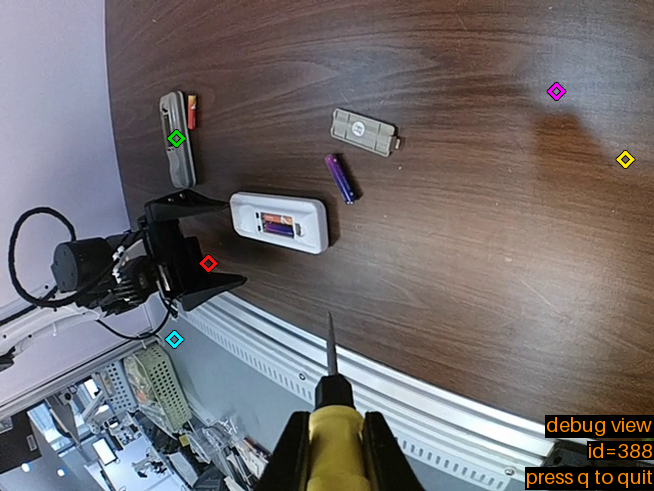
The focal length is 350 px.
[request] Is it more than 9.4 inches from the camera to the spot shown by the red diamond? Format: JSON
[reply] {"answer": true}
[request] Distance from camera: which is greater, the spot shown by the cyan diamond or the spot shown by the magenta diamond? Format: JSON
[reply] {"answer": "spot shown by the cyan diamond"}
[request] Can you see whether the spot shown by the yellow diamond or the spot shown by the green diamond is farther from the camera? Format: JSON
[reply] {"answer": "spot shown by the green diamond"}
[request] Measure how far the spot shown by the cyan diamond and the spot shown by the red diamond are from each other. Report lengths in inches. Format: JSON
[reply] {"answer_in": 15.0}
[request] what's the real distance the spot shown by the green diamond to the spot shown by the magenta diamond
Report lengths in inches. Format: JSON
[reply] {"answer_in": 16.6}
